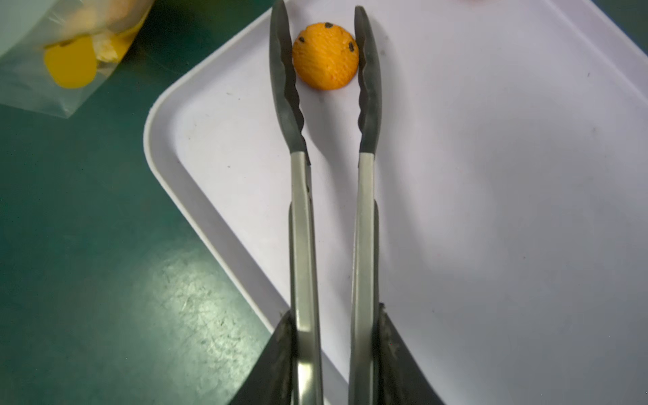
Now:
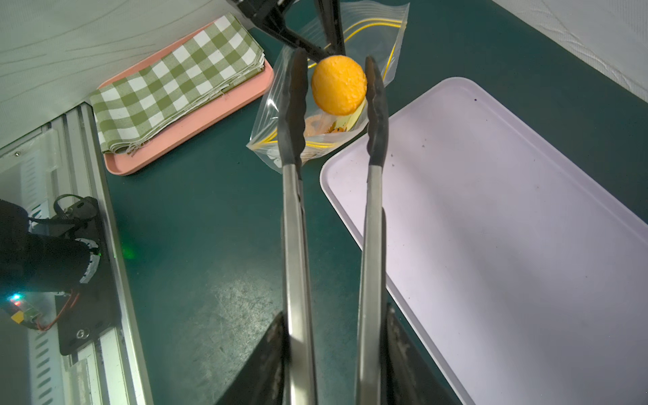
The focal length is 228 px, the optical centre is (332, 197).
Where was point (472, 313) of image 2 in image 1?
[480, 377]
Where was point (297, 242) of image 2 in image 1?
moved
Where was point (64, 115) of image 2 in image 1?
out of view
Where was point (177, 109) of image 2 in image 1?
out of view
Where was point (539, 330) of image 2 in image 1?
[592, 387]
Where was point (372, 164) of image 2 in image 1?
moved
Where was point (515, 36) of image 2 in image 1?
out of view
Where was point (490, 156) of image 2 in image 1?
[510, 54]
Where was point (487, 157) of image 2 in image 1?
[506, 55]
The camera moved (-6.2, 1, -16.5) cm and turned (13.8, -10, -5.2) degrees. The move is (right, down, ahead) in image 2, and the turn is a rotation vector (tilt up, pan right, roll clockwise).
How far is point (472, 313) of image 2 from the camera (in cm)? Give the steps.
Same point in image 1: (480, 377)
Lens distortion: small, but non-square pixels can throw off triangulation
Depth by eye ≈ 25.1 cm
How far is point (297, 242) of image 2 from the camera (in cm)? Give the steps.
Same point in image 1: it moved, so can't triangulate
Depth by eye ≈ 8.4 cm
